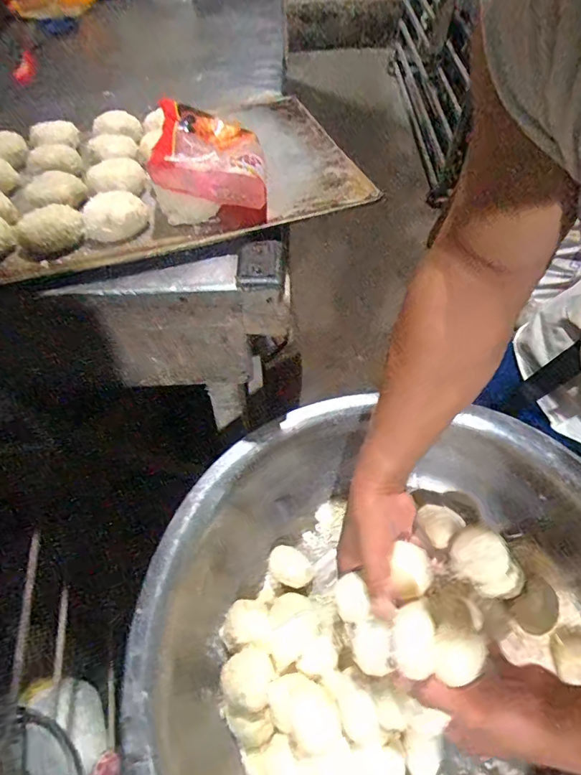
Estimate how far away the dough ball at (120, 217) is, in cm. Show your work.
Opposite edges: (82, 217), (149, 217)
True size: about 6.8 cm
Size in the image = 149 - 82 = 67 px
Focal length: about 440 px
Distance from the camera = focal length * true size / size in the image = 440 * 6.8 / 67 = 44.7 cm
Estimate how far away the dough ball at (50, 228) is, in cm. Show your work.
Opposite edges: (15, 231), (84, 231)
True size: about 6.7 cm
Size in the image = 84 - 15 = 69 px
Distance from the camera = focal length * true size / size in the image = 440 * 6.7 / 69 = 42.7 cm
